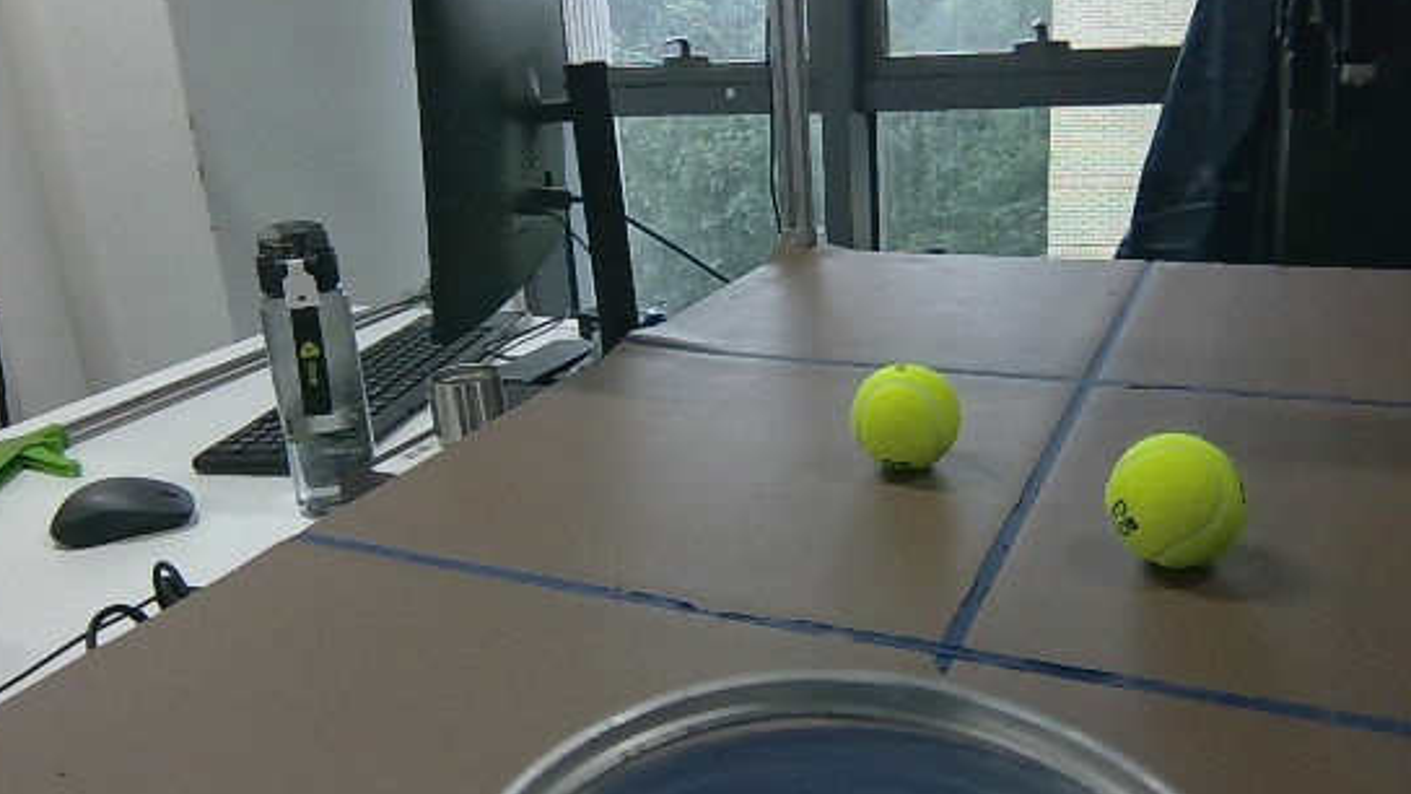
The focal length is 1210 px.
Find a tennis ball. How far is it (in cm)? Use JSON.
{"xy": [1173, 489], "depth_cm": 59.5}
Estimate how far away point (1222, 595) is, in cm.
59.1
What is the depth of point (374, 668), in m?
0.573
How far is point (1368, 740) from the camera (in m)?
0.474
